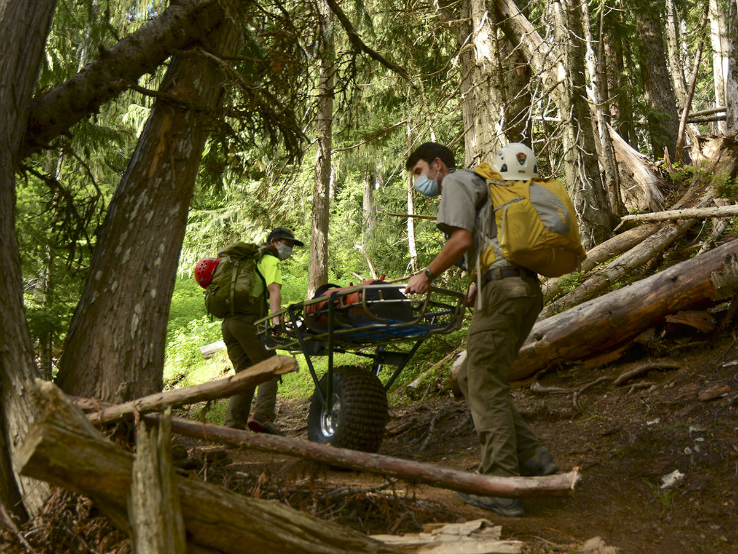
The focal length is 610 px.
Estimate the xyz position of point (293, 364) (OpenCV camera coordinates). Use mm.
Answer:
(-367, 425, 2962)

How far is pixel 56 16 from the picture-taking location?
20.7ft

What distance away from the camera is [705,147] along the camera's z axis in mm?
10753

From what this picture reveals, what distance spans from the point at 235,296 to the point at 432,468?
3.63 meters

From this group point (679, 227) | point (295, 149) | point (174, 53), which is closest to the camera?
point (174, 53)

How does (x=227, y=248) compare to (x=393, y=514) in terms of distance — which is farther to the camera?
(x=227, y=248)

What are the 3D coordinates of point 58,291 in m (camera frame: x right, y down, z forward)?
(-3.41, 0.16, 6.76)

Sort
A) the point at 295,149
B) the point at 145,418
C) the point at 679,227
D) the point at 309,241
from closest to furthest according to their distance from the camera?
the point at 145,418 → the point at 295,149 → the point at 679,227 → the point at 309,241

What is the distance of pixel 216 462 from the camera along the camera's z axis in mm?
4118

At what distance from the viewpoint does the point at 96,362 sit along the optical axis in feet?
13.4

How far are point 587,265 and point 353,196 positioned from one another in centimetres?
1667

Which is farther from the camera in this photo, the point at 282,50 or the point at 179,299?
the point at 179,299

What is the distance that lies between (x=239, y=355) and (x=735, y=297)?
5.05 m

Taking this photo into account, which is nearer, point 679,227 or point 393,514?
point 393,514

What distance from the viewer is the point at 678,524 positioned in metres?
3.63

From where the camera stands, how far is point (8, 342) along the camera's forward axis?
3.66 m

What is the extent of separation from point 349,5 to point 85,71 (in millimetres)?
9949

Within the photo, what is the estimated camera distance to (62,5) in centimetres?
634

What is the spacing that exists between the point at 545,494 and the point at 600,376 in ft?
11.5

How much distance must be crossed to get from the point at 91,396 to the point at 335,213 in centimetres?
2336

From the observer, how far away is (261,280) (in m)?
6.41

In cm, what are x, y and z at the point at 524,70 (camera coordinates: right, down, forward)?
(286, -380, 1107)

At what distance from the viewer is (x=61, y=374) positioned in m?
4.13
